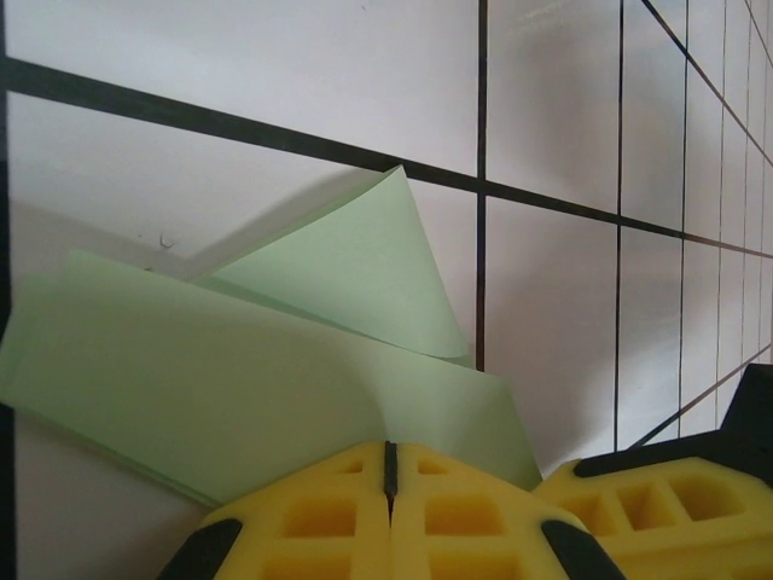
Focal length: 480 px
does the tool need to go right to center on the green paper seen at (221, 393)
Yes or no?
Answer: no
